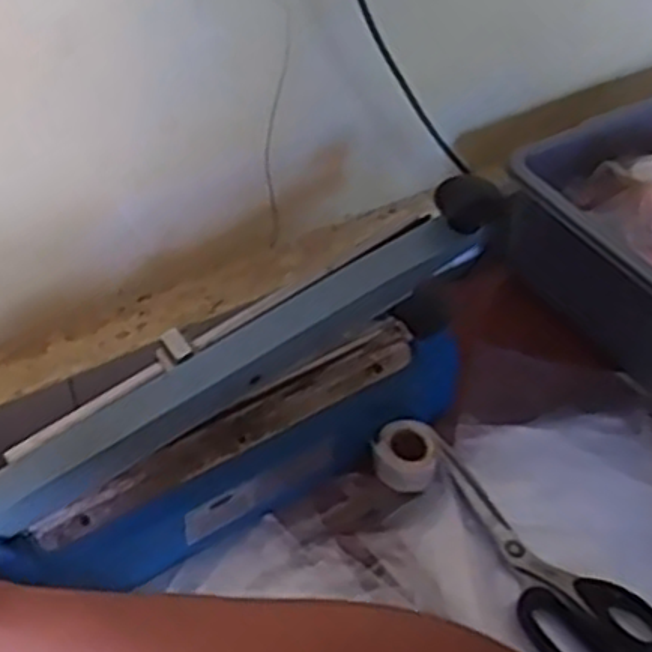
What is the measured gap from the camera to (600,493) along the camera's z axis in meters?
0.709

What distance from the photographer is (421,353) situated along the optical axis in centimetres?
70.1

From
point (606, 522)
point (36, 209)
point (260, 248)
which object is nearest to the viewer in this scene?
point (36, 209)

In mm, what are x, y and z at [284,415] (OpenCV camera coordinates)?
(-31, 61, 640)

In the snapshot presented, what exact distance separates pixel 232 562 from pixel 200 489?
68mm

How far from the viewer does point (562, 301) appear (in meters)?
0.810

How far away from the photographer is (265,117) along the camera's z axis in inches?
27.63

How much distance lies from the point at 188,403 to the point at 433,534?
0.201 m

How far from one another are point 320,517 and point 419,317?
162mm

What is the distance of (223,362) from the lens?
58.0cm

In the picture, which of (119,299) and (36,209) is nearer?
(36,209)

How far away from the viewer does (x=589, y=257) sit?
746mm

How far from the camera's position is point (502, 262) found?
2.801 feet

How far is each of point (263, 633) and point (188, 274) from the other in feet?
1.326

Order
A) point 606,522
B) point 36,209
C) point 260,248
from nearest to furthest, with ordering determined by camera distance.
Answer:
point 36,209 < point 606,522 < point 260,248

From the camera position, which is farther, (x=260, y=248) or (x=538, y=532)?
(x=260, y=248)

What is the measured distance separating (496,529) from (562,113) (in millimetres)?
500

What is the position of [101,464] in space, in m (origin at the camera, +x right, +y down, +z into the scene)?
(-0.141, 0.087, 0.563)

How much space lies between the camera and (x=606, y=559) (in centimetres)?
68.2

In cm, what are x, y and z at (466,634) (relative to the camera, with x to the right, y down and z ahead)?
(5.6, 12.7, 40.2)

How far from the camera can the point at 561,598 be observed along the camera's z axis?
64.4 centimetres

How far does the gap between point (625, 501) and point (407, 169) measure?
13.97 inches
